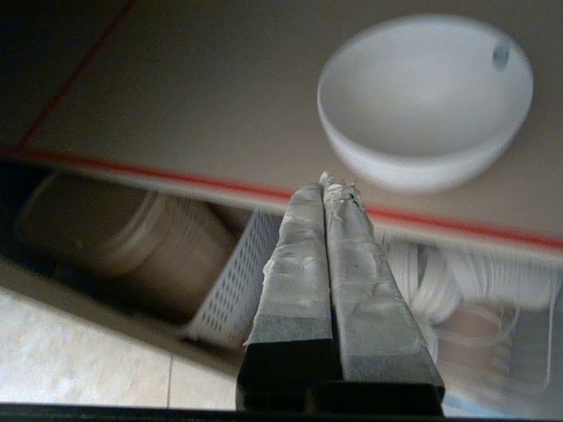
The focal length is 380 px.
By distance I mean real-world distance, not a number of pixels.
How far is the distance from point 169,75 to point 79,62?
151 mm

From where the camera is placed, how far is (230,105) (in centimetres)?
33.9

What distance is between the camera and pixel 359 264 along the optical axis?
3.62 inches

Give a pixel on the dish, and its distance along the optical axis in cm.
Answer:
[424,100], 26.8 cm

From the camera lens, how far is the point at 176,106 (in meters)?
0.363

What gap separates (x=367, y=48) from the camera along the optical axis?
25.1 cm

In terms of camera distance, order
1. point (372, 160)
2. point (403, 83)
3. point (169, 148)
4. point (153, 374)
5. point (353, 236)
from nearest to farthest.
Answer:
1. point (353, 236)
2. point (372, 160)
3. point (403, 83)
4. point (169, 148)
5. point (153, 374)

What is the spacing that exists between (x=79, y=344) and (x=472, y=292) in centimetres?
79.8

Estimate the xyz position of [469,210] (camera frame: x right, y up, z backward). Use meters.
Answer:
(0.118, 0.000, -0.233)

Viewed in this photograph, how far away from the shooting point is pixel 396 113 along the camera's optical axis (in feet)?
0.892

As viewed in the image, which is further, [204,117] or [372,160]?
[204,117]

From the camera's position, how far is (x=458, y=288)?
0.412 meters

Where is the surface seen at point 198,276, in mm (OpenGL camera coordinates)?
(-116, -93, -533)

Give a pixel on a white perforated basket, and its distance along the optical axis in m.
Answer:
(231,282), 0.548 m

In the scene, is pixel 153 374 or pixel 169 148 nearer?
pixel 169 148

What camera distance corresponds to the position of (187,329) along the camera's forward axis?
21.42 inches

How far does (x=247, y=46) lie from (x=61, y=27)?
0.316m

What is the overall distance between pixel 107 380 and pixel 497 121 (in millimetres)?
828

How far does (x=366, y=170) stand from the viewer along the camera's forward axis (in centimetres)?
23.3
